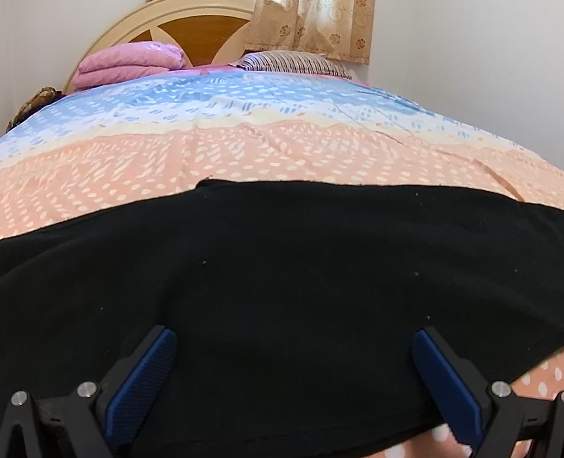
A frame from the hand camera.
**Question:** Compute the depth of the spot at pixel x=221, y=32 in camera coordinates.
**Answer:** about 144.1 cm

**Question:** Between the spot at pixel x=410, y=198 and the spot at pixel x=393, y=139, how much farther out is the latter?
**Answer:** about 21.5 cm

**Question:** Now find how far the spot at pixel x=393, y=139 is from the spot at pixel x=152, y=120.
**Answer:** about 39.8 cm

